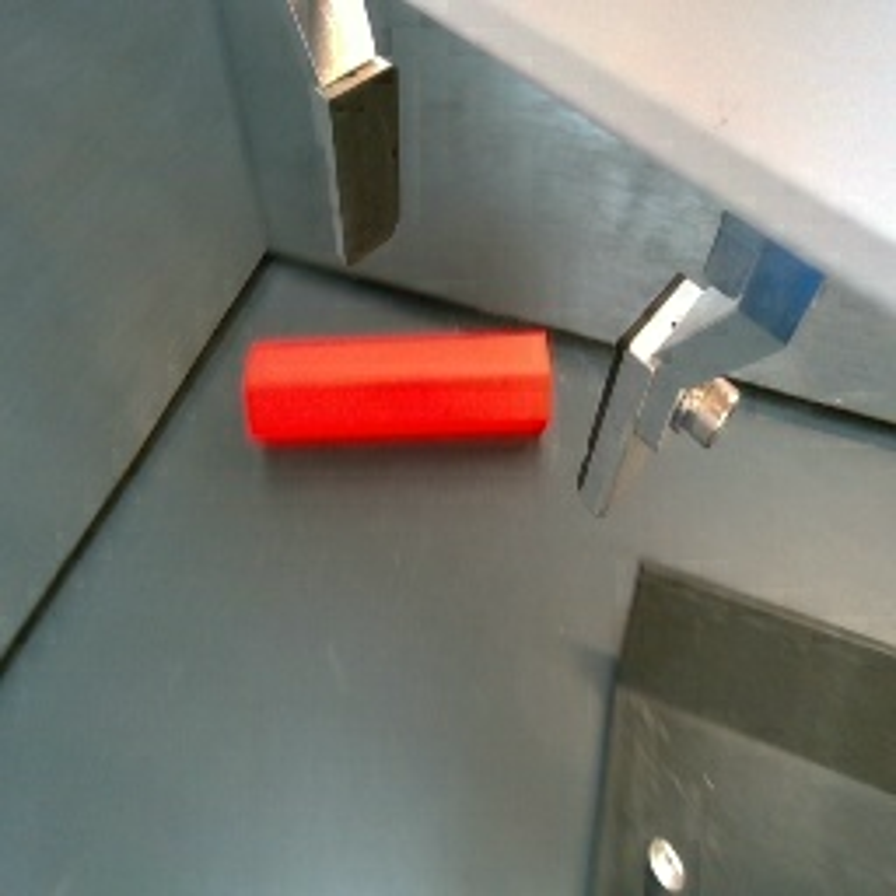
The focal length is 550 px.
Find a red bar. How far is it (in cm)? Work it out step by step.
Location: (428, 386)
Edges: (245, 394), (550, 382)
Apparent size = √((550 - 245)² + (394 - 382)²) = 305 px
Actual size ≈ 14.8 cm
Depth = focal length · actual size / apparent size = 550 · 14.8 / 305 = 26.7 cm
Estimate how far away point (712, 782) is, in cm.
20.4
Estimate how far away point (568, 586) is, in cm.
25.1
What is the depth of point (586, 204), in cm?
30.9
